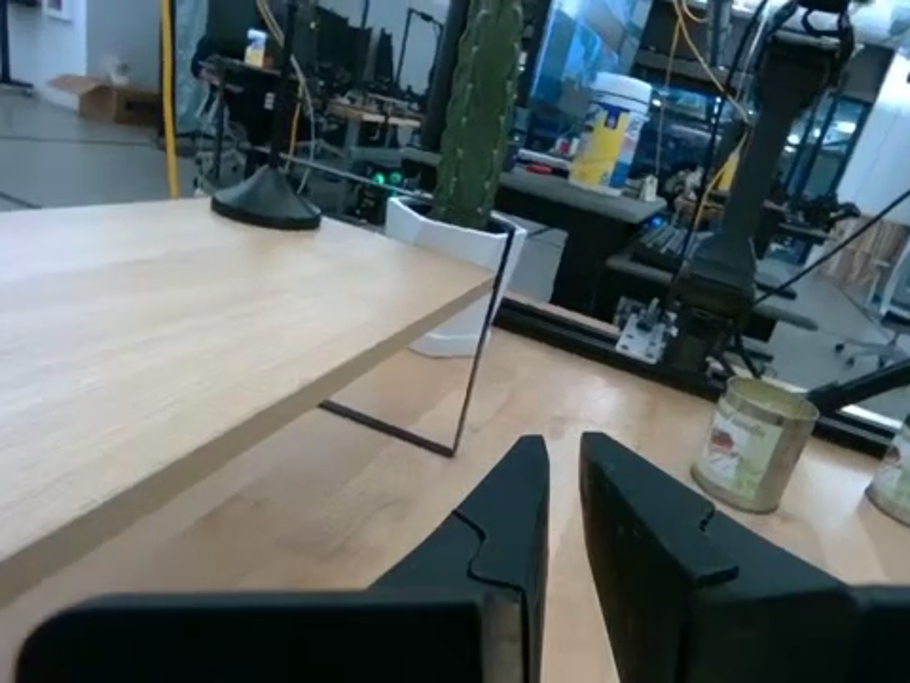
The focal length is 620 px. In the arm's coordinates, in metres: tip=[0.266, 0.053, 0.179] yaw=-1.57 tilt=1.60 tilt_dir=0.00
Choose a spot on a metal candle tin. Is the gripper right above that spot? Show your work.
Metal candle tin: pixel (764, 418)
Spot straight below the gripper: (496, 648)
Offset right in the picture ≈ 0.225 m
Offset up in the picture ≈ 0.337 m
Picture right, in the arm's axes = (cos(yaw), sin(yaw)) = (cos(-1.57), sin(-1.57)) = (0.001, -1.000)
Picture up, in the arm's axes = (-sin(yaw), cos(yaw)) = (1.000, 0.001)
Move = offset right * picture right + offset up * picture up = 0.225 * (0.001, -1.000) + 0.337 * (1.000, 0.001) = (0.337, -0.225) m
New position = tip + move = (0.266, 0.053) + (0.337, -0.225) = (0.603, -0.172) m
Distance to move = sqrt(0.337^2 + (-0.225)^2) = 0.405 m
Lined up (within 0.02 m)? 0.405 >= 0.02, so no
